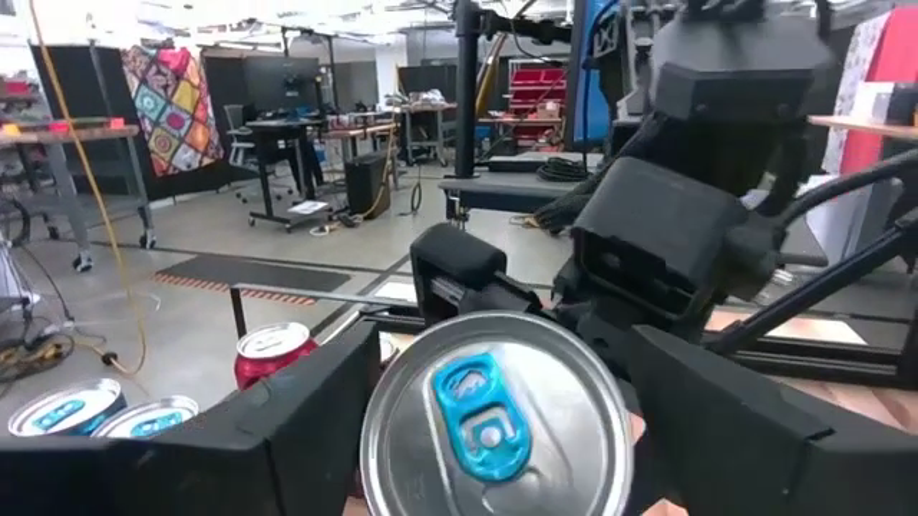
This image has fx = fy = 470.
side shift to align with the can located at [495, 437]: Left 4 millimeters.
viewer distance to the can located at [495, 437]: 93 millimeters.
